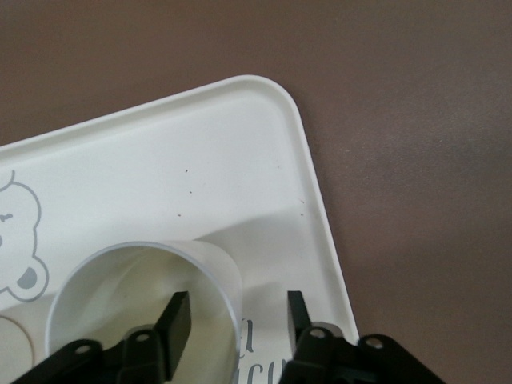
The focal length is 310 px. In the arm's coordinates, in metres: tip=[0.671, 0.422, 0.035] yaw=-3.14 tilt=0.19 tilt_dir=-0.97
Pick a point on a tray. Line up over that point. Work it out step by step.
Tray: at (206, 163)
Where the gripper would land: (241, 298)
Offset right in the picture ≈ -0.025 m
Offset up in the picture ≈ 0.081 m
Picture right, in the arm's axes = (cos(yaw), sin(yaw)) = (cos(-3.14), sin(-3.14)) = (-1.000, -0.002)
Picture up, in the arm's axes = (-sin(yaw), cos(yaw)) = (0.002, -1.000)
Move = offset right × picture right + offset up × picture up = -0.025 × (-1.000, -0.002) + 0.081 × (0.002, -1.000) = (0.025, -0.081) m
Target = tip + move = (0.671, 0.422) + (0.025, -0.081) = (0.696, 0.341) m
Distance to move = √(0.025² + (-0.081)²) = 0.085 m
Lined up before the move (within 0.02 m)? 0.085 ≥ 0.02, so no
